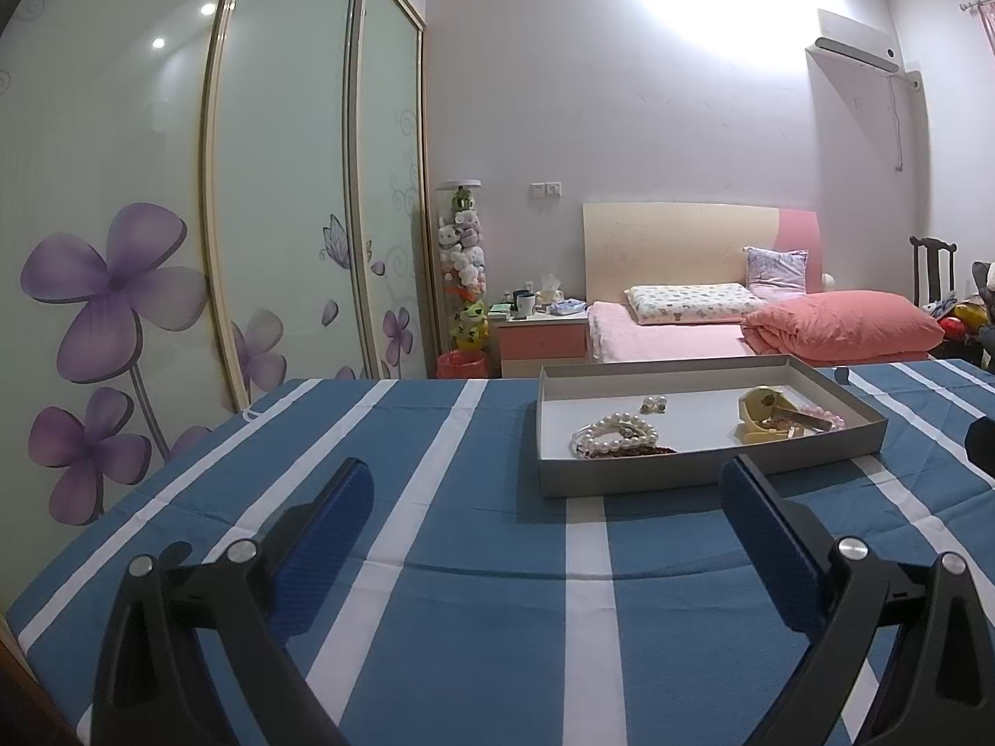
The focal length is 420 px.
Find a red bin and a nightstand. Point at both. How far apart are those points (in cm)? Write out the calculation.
Red bin: at (459, 364), depth ≈ 204.5 cm
Nightstand: at (535, 342), depth ≈ 206.0 cm
Gap across the image ≈ 39.0 cm
Depth gap = 206.0 - 204.5 = 1.5 cm
Distance = √(gap across the image² + depth gap²) = √(39.0² + 1.5²) = 39.0 cm
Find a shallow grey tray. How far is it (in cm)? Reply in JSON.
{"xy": [704, 416], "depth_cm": 41.2}
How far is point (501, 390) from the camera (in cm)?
50.8
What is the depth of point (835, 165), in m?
2.053
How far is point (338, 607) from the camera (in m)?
0.188
